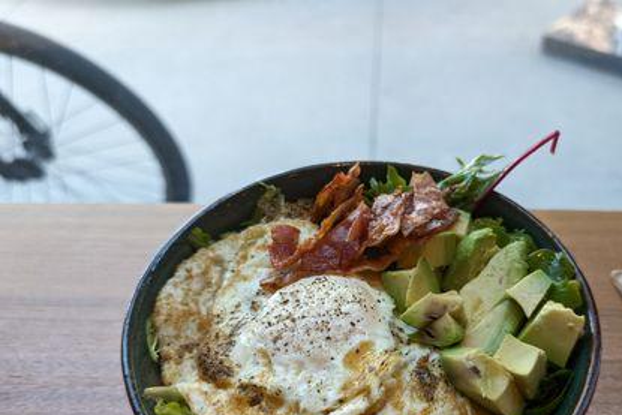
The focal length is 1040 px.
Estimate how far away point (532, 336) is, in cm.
41.4
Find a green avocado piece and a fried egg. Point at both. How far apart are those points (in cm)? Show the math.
Green avocado piece: pixel (483, 381), depth ≈ 40.0 cm
Fried egg: pixel (318, 387), depth ≈ 40.7 cm
Offset across the image ≈ 6.4 cm
Depth offset = 40.7 − 40.0 = 0.7 cm
Straight-line distance = √(offset across the image² + depth offset²) = √(6.4² + 0.7²) = 6.4 cm
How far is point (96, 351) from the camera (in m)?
0.482
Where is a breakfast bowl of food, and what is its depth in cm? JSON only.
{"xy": [360, 354], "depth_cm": 41.6}
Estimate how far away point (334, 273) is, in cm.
45.3
